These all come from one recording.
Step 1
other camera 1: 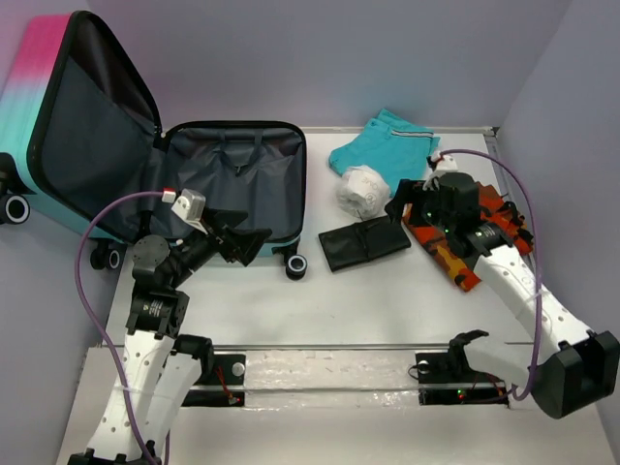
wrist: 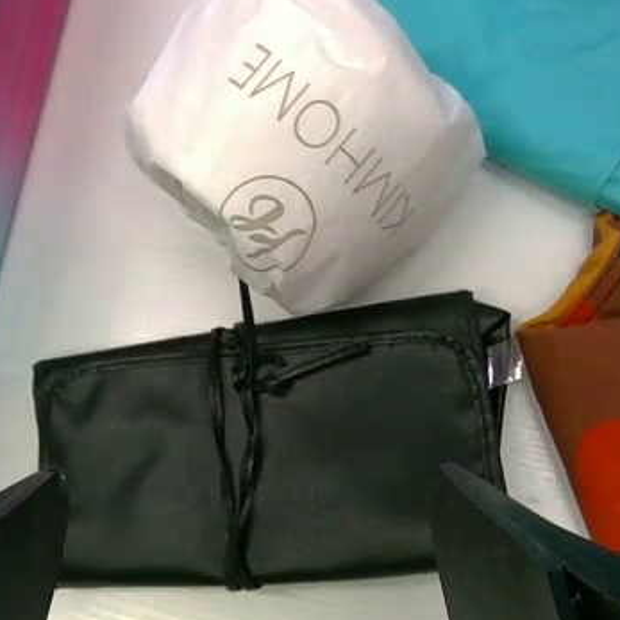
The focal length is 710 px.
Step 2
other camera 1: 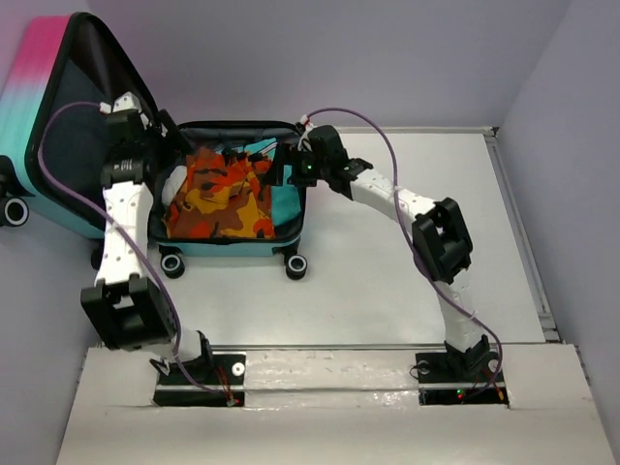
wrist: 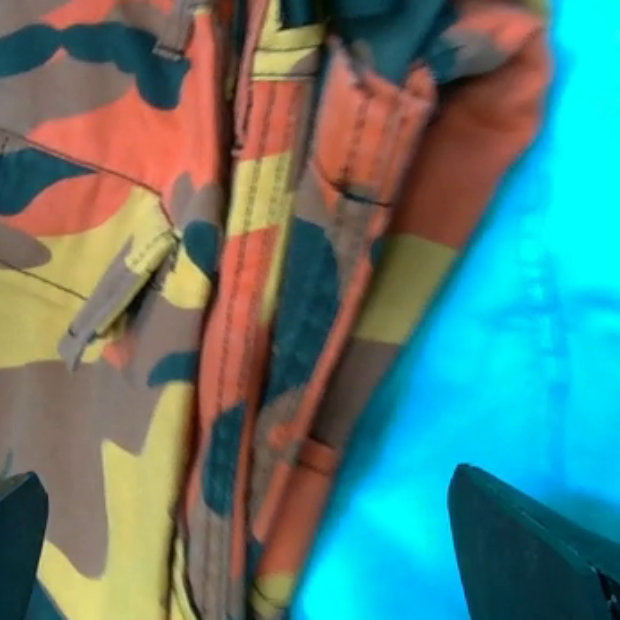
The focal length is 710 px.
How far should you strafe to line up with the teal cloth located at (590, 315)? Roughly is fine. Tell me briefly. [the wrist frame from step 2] Looks like 8 cm to the right.
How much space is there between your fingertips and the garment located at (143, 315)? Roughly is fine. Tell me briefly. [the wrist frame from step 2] About 9 cm from the garment located at (143, 315).
